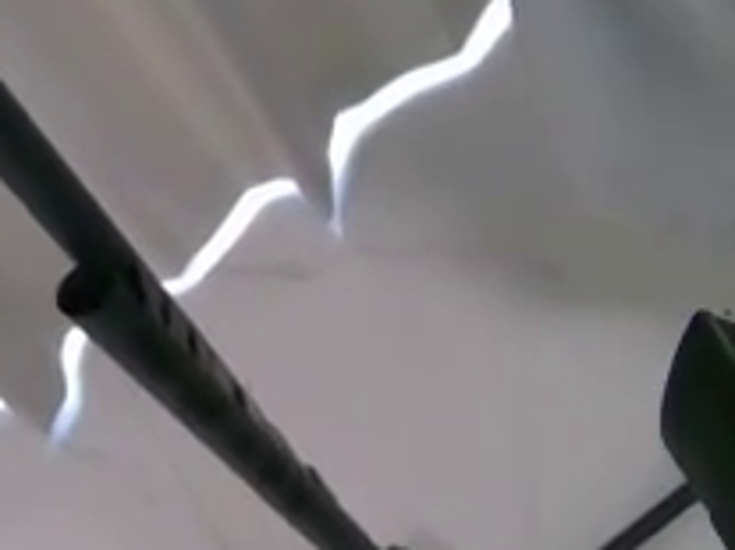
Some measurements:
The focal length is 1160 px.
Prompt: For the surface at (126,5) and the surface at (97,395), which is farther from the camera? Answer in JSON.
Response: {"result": "surface at (97,395)"}

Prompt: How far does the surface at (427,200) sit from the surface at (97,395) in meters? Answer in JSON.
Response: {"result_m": 0.44}

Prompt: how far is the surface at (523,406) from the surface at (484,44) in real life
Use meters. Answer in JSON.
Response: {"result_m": 0.48}

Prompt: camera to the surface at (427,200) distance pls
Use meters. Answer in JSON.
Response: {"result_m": 1.35}

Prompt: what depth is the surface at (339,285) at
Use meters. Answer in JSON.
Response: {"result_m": 1.33}

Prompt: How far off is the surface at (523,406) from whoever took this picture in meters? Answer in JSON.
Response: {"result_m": 1.17}

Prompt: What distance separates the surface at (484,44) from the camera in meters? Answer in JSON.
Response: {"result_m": 1.44}

